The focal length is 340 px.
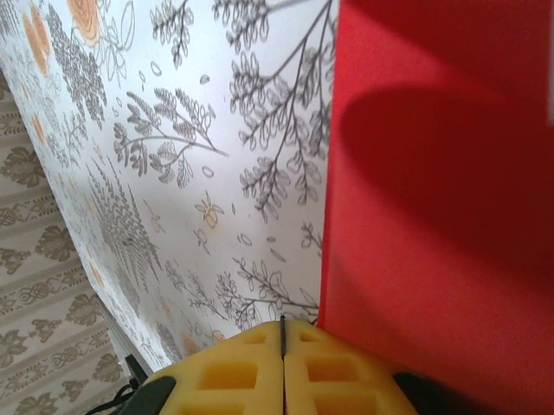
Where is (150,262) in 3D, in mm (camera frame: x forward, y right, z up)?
(199, -76, -33)

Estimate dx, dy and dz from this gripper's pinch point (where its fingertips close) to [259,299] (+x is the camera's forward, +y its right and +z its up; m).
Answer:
(0.013, -0.008, 0.007)

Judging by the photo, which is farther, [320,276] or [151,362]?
[151,362]

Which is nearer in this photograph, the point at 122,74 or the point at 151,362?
the point at 122,74

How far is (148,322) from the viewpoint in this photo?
10.88 inches

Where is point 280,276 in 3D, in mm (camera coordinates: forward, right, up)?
(91, 0, -19)

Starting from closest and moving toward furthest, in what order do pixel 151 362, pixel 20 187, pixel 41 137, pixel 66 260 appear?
pixel 151 362
pixel 41 137
pixel 20 187
pixel 66 260

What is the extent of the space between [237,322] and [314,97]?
94 mm

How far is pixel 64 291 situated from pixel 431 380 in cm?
71.6

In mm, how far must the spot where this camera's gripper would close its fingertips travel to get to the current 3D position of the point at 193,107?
69

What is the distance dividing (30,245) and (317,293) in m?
0.67

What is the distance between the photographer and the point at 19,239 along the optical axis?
56.9cm

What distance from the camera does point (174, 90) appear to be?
0.10m

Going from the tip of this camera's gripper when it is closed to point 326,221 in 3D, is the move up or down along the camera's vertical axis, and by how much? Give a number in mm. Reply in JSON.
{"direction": "up", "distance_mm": 33}

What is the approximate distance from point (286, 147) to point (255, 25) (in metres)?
0.02

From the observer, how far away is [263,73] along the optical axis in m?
0.07

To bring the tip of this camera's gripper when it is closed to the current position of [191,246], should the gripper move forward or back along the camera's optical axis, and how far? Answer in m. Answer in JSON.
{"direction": "forward", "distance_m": 0.042}

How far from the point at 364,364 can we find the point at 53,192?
62.4cm

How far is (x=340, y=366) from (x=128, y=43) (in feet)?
0.39

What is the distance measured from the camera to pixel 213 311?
143 mm

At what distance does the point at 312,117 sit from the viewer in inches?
2.46

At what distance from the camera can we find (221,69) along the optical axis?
0.08m

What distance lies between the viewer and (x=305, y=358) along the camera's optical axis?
0.07 metres

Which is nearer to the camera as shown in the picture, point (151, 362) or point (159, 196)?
point (159, 196)

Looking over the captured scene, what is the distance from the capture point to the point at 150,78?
11.1 centimetres

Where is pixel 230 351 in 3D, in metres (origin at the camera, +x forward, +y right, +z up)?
(0.072, -0.010, -0.031)

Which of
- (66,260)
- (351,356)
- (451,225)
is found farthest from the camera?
(66,260)
